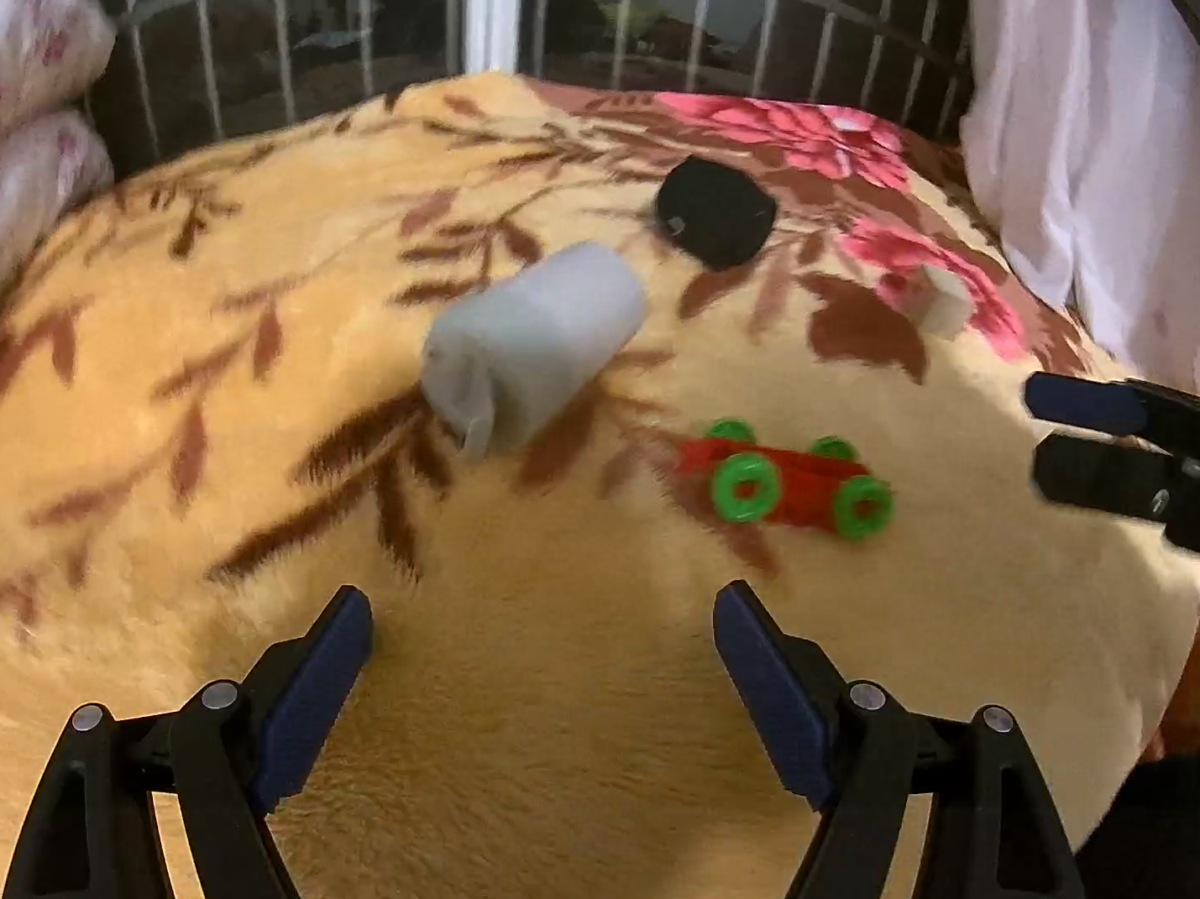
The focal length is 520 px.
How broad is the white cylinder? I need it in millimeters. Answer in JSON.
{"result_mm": 44}
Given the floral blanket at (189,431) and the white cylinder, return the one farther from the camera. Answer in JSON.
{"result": "floral blanket"}
